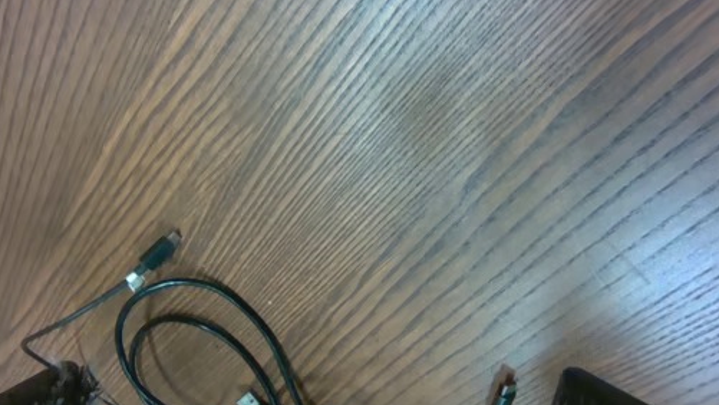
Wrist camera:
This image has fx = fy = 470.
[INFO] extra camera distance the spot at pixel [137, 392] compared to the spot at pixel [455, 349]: 8.5 centimeters
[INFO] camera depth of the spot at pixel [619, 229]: 22.0 centimeters
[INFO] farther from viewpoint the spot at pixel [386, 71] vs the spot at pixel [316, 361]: the spot at pixel [316, 361]
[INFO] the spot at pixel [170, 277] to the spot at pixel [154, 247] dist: 2.5 centimeters
